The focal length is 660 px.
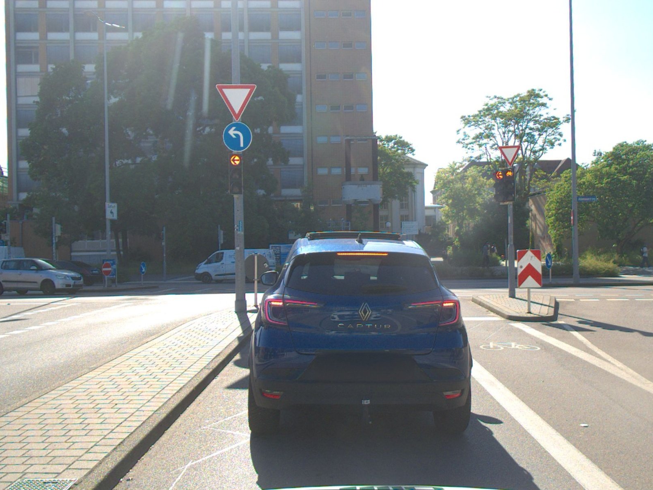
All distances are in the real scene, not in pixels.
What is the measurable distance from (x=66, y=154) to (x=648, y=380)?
49.8 meters

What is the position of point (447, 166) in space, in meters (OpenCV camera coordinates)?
(14.60, -9.00, 79.18)

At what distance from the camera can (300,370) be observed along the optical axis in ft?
15.9

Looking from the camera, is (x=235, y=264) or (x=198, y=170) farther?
(x=198, y=170)

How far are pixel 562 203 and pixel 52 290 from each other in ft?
112

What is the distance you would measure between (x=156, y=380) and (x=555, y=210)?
42736 mm

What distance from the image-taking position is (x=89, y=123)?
49917 millimetres

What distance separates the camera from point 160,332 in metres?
11.8

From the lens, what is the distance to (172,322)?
1326cm

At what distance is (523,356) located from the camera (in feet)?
29.4

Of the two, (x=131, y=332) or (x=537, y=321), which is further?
(x=537, y=321)

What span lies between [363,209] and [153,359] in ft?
200

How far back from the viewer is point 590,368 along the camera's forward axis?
26.8 feet

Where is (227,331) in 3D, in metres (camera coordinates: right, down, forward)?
(-1.59, 1.32, 10.67)

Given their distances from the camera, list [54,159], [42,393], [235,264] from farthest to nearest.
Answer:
[54,159], [235,264], [42,393]

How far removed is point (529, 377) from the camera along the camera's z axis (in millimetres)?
7606

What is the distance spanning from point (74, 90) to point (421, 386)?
51523 mm

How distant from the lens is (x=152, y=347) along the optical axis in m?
9.09

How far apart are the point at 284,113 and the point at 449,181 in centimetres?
2927

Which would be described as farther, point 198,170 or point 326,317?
point 198,170

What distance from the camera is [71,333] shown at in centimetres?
1208

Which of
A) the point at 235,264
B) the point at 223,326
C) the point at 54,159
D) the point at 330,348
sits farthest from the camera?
the point at 54,159

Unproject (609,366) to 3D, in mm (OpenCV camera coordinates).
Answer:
(3586, 1466, 8193)
